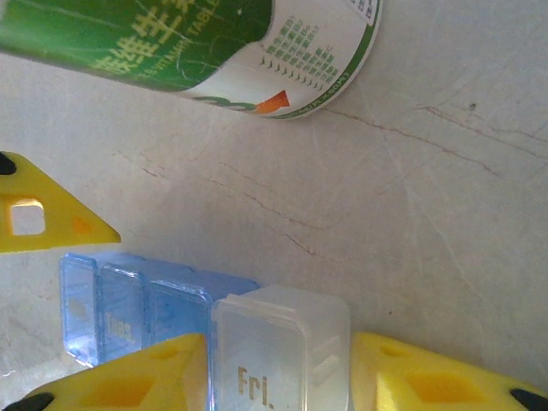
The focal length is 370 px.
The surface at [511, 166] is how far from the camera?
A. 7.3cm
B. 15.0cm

A

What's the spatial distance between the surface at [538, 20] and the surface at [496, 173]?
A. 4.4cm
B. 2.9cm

B

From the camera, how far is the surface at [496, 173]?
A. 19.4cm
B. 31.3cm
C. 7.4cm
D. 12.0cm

C

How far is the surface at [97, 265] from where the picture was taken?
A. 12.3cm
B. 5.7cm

A

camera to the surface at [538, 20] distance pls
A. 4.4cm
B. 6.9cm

B

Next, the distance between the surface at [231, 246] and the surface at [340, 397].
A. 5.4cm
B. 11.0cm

A

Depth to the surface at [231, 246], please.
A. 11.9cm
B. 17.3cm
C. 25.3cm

A

